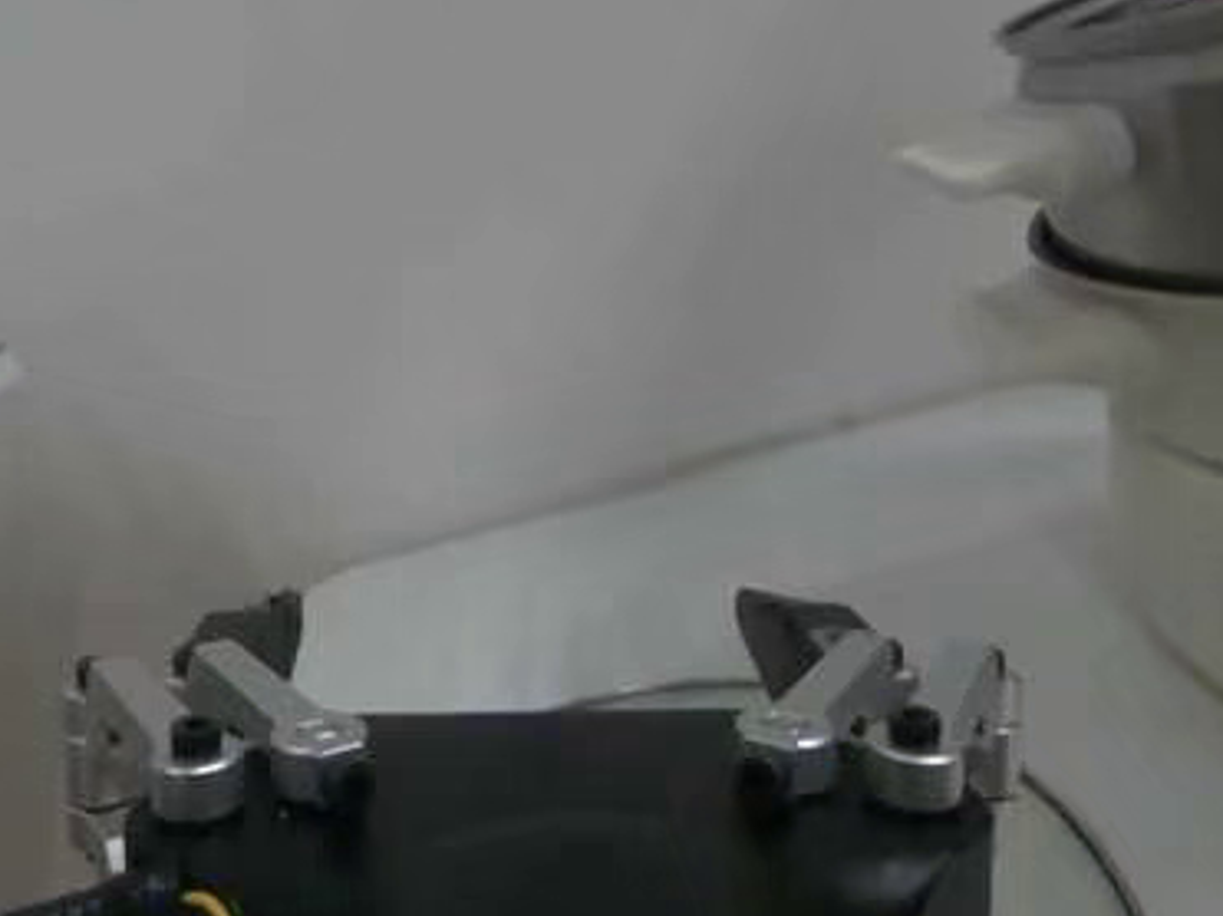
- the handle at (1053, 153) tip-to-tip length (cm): 6.3
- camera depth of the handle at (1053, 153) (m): 0.296
